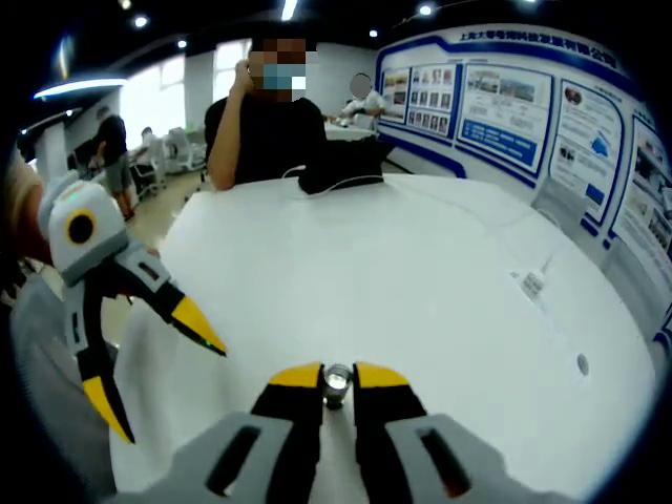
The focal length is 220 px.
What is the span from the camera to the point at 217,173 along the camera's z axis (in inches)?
17.93

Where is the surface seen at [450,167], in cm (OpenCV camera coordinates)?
(142.1, -117.7, 238.6)

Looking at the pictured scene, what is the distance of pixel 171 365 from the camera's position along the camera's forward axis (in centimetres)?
15.3

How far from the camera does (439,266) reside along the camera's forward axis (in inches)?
11.81

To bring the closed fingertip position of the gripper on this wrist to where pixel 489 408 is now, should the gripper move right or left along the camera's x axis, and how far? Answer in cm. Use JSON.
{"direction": "right", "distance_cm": 13.8}

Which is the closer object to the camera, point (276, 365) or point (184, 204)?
point (276, 365)

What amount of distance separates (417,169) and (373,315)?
339.9 centimetres

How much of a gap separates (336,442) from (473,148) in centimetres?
273.8

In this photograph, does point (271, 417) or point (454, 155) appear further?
point (454, 155)

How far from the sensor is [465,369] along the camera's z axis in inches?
6.87

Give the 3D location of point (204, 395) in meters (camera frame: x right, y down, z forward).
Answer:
(-0.120, 0.120, 0.140)

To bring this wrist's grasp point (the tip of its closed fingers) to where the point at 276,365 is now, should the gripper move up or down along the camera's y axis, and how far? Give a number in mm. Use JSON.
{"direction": "down", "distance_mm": 34}

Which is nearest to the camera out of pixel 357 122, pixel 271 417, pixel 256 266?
pixel 271 417

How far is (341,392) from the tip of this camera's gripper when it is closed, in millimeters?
22

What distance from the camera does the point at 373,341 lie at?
0.667ft

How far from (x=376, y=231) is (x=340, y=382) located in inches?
11.05

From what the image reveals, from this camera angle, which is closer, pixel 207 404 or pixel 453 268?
pixel 207 404

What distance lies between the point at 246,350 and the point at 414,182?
23.93 inches

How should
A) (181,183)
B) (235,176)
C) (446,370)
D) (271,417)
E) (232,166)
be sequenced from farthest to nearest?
(181,183), (235,176), (232,166), (446,370), (271,417)

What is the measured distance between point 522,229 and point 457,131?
238.1 centimetres

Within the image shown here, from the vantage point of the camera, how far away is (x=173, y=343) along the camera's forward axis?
0.569 feet

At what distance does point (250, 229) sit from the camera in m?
0.352

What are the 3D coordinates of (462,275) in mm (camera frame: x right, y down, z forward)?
(179, 23, 285)

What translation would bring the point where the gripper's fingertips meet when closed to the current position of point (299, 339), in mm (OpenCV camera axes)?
(-43, 16, 75)

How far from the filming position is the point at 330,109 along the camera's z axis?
362.9cm

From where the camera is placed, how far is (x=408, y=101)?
2.715 m

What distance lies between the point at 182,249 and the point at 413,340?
0.364 metres
